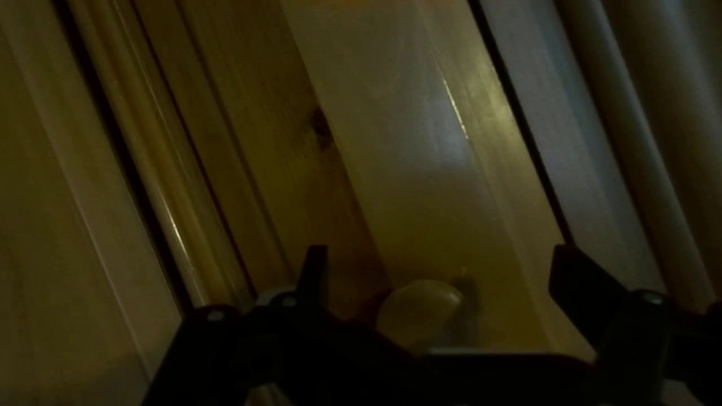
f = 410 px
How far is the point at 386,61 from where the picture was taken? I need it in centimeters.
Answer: About 19 centimeters.
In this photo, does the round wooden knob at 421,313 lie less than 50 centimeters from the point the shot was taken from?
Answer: Yes
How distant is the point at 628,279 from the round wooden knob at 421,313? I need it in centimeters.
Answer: Around 10 centimeters, point to point.
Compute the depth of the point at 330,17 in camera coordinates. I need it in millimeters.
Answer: Somewhere near 194 millimeters.
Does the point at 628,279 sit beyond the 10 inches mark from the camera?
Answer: No
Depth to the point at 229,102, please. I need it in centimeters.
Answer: Roughly 20 centimeters.
